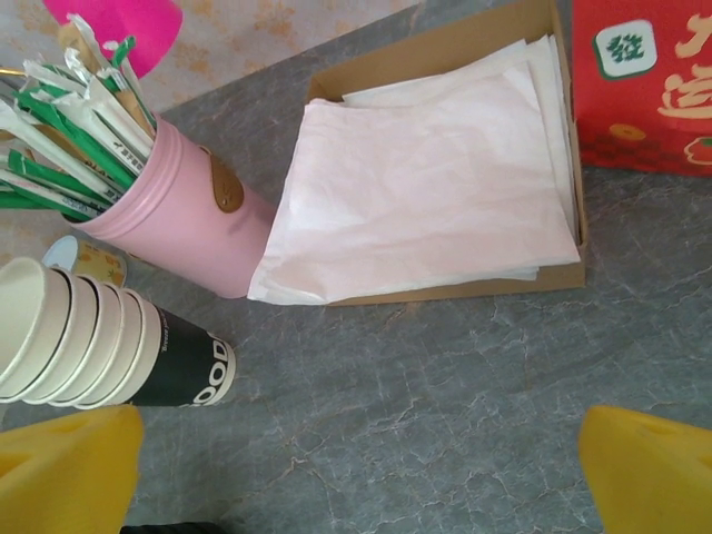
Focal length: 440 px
[request] Horizontal alignment with the red paper bag at pixel [641, 50] requires moving which way, left or right?
[reply] right
[request] How much do the fingers need to go left or right to get in line with the napkin at pixel [431, 194]? A rough figure will do.
[reply] 5 cm right
